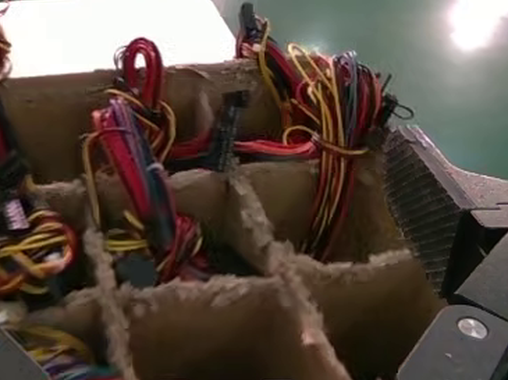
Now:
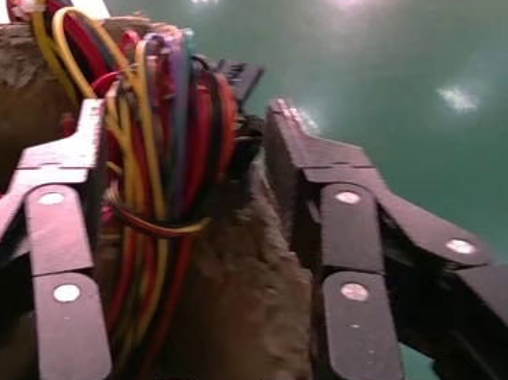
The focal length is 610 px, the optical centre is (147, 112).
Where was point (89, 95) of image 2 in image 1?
[289, 96]
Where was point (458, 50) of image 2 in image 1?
out of view
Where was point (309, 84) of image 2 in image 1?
[428, 134]
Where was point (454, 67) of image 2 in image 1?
out of view
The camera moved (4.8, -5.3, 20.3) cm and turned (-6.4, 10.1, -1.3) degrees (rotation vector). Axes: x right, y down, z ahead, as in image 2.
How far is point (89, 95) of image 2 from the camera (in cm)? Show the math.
Match in image 1: (289, 96)
Lens distortion: small
With the camera's turn undone = (289, 96) rotated by (6.4, -10.1, 1.3) degrees = (181, 30)
Disparity in x = 181 − 89 = 92 px
Pixels from centre = 181 − 147 = 34 px
Depth = (focal length × move right − pixels from centre × move ahead) / disparity = (610 × 4.8 − 34 × 20.3) / 92 = (2928 − 690.2) / 92 = 2237.8 / 92 = 24.3 cm
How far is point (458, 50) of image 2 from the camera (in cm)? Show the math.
Match in image 1: out of view, so can't triangulate
Depth by eye ≈ 240.4 cm
